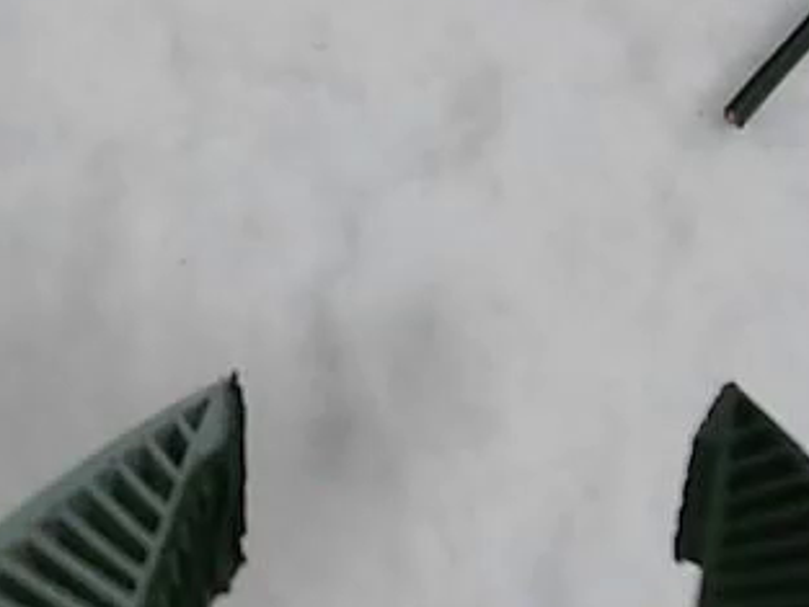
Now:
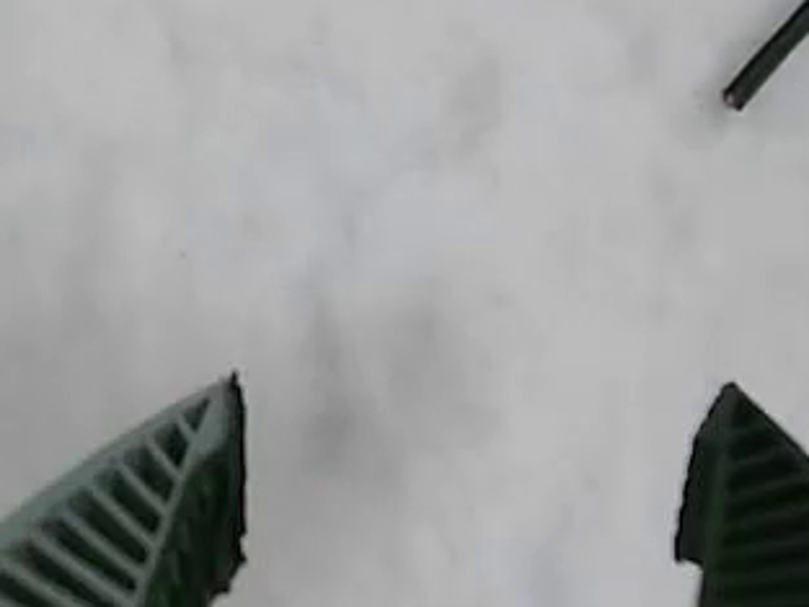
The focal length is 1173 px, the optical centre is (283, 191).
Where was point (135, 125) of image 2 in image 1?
[144, 131]
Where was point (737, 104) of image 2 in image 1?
[739, 121]
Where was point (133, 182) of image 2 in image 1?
[141, 187]
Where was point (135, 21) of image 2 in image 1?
[145, 29]
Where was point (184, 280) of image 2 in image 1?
[191, 284]
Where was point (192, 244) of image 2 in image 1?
[199, 248]
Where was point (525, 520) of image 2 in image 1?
[527, 525]
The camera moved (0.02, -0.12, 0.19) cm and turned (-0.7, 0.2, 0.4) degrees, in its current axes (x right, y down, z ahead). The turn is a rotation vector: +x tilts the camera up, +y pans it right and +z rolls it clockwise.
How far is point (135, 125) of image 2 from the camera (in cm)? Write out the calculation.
Match in image 1: (144, 131)
Lens distortion: small
With the camera's turn undone = (144, 131) rotated by (0.7, -0.2, -0.4) degrees = (139, 118)
Shift in y = 118 − 125 = -7 px, too small to triangulate
Estimated depth ≈ 16.5 cm
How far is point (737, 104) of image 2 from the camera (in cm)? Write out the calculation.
Match in image 1: (739, 121)
Lens distortion: small
With the camera's turn undone = (739, 121) rotated by (0.7, -0.2, -0.4) degrees = (734, 104)
Shift in x = 734 − 737 = -3 px, too small to triangulate
Estimated depth ≈ 15.0 cm
